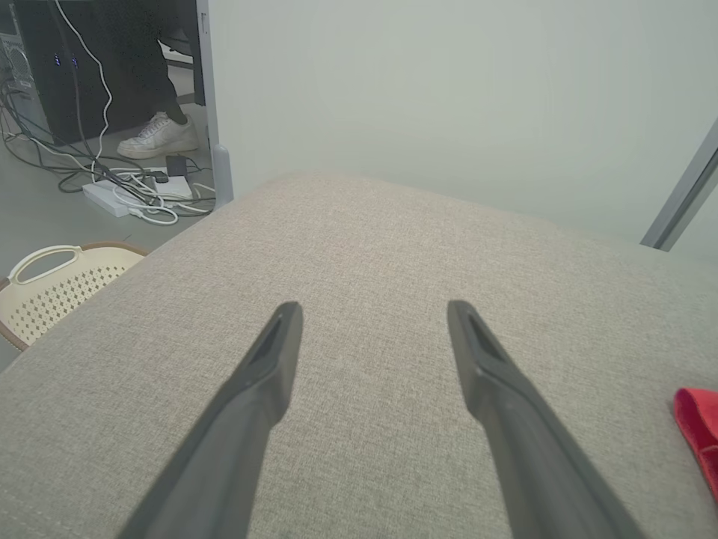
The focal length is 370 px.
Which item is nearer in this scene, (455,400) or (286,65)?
(455,400)

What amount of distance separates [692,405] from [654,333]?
0.08m

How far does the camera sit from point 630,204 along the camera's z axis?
2.223ft

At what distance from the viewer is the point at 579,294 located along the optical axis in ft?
1.05

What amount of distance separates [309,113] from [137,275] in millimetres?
576

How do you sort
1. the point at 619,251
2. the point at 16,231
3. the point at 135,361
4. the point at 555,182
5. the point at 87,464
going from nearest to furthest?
1. the point at 87,464
2. the point at 135,361
3. the point at 619,251
4. the point at 555,182
5. the point at 16,231

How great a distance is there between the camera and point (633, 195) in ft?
2.18

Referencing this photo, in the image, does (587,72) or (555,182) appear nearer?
(587,72)

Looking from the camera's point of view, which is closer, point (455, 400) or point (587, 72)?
point (455, 400)

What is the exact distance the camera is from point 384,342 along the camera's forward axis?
0.26 meters

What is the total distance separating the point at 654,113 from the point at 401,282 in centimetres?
61.0

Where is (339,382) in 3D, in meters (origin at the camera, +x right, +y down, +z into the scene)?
(-0.012, 0.071, 0.235)

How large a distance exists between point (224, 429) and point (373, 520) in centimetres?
14.7

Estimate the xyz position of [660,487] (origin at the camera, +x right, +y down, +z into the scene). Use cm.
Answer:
(16.9, 12.3, 19.4)

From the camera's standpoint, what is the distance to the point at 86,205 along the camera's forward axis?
1.19m

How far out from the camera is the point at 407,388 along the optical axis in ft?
0.77

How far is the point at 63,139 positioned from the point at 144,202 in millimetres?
346

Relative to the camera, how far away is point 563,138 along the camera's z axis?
653 millimetres

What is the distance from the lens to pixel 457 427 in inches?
8.48

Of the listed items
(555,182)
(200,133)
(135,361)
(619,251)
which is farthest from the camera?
(200,133)

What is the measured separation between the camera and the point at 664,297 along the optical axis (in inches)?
13.11

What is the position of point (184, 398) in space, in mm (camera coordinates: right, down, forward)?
(-102, 76, 224)

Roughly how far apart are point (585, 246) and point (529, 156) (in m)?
0.34
